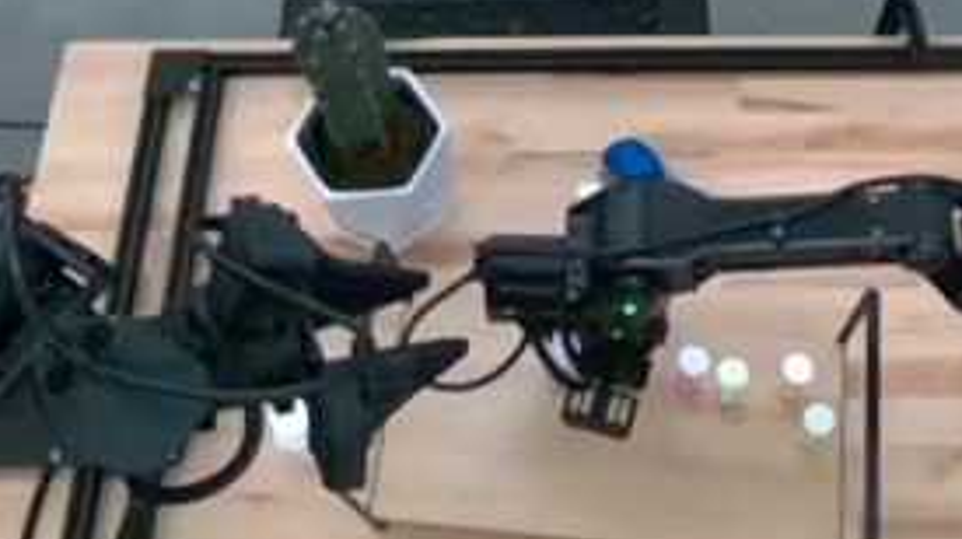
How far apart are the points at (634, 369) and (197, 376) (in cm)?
39.8
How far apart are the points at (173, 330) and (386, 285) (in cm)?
13.1
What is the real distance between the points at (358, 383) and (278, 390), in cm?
6.3
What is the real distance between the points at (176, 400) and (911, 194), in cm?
45.1
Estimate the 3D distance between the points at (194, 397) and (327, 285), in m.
0.106
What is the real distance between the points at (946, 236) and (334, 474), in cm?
39.4
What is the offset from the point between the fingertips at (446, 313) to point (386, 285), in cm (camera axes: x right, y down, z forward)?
-3.6, -1.6, 0.7
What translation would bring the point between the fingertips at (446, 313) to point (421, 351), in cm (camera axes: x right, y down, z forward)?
-0.7, 1.7, -4.6
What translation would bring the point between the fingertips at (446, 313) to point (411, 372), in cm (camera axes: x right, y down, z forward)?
-1.2, 2.8, -4.5
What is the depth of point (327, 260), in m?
0.633
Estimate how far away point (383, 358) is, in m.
0.584
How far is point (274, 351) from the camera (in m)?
0.566
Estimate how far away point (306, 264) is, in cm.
55.2
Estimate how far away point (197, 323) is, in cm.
56.7
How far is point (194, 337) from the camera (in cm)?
55.8
